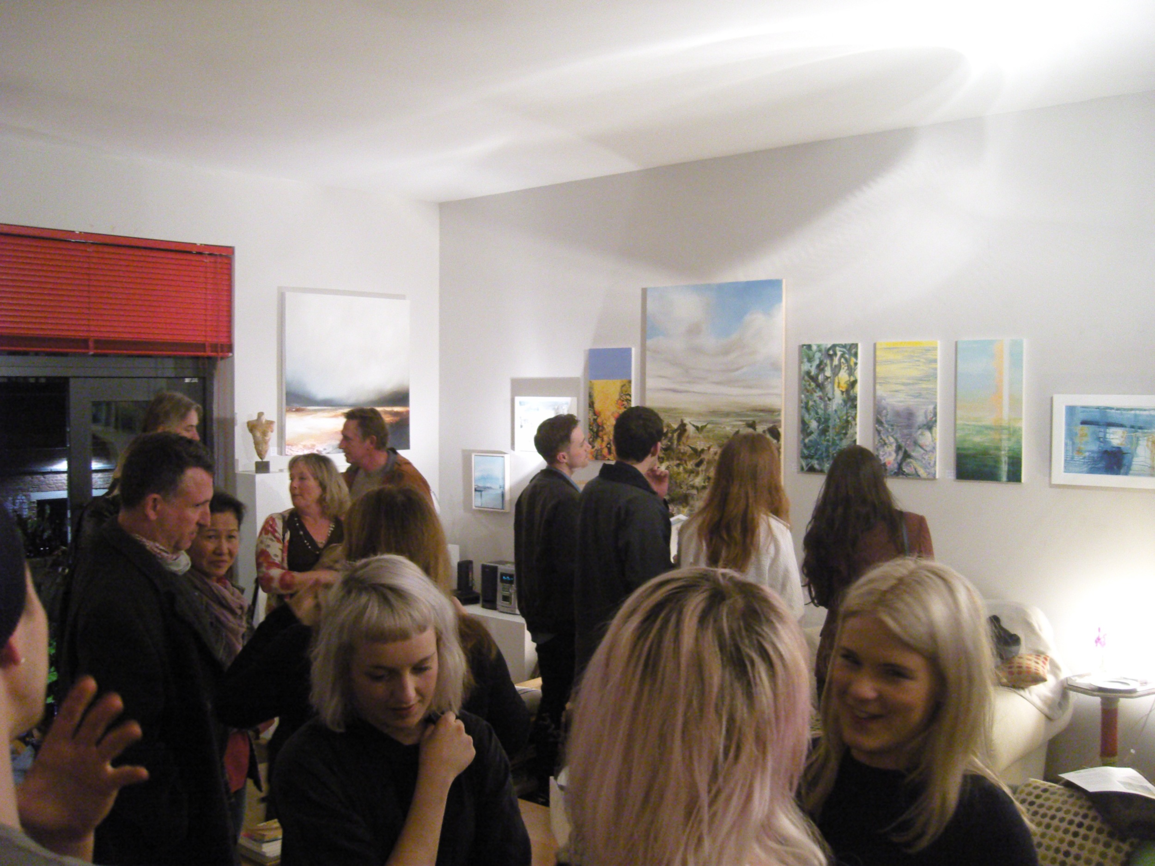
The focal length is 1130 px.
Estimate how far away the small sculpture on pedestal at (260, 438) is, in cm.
583.0
